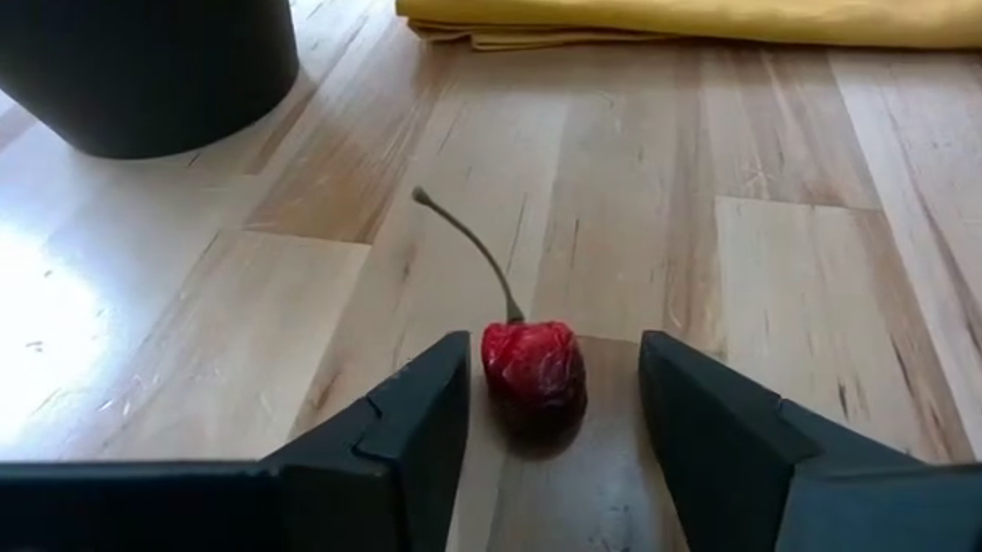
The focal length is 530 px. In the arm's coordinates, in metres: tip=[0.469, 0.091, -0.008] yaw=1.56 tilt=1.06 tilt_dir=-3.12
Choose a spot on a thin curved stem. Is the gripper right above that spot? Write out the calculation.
Thin curved stem: pixel (512, 307)
Spot straight below the gripper: (565, 358)
Error right in the image ≈ -0.011 m
Error up in the image ≈ 0.017 m
Image right, in the arm's axes = (cos(yaw), sin(yaw)) = (cos(1.56), sin(1.56)) = (0.011, 1.000)
Image up, in the arm's axes = (-sin(yaw), cos(yaw)) = (-1.000, 0.011)
Move = error right × image right + error up × image up = -0.011 × (0.011, 1.000) + 0.017 × (-1.000, 0.011) = (-0.017, -0.011) m
Target = tip + move = (0.469, 0.091) + (-0.017, -0.011) = (0.452, 0.080) m
Distance to move = √((-0.017)² + (-0.011)²) = 0.02025 m
Lined up (within 0.02 m)? 0.02025 ≥ 0.02, so no
